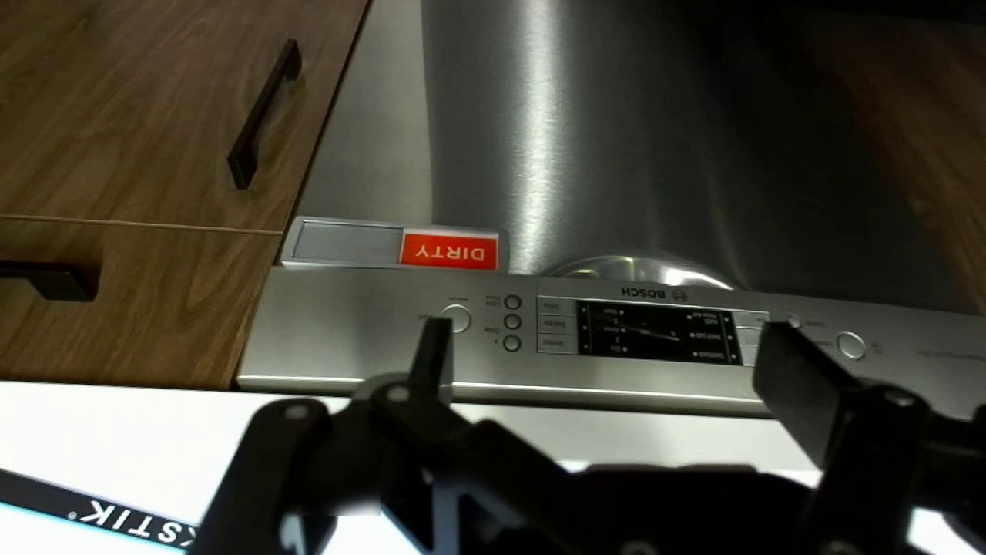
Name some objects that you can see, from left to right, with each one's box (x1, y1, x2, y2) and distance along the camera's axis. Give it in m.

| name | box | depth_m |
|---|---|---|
| wooden cabinet | [0, 221, 280, 388] | 0.430 |
| black tape strip | [0, 469, 196, 549] | 0.330 |
| wooden cabinet | [0, 0, 366, 233] | 0.578 |
| stainless steel dishwasher | [238, 0, 986, 415] | 0.541 |

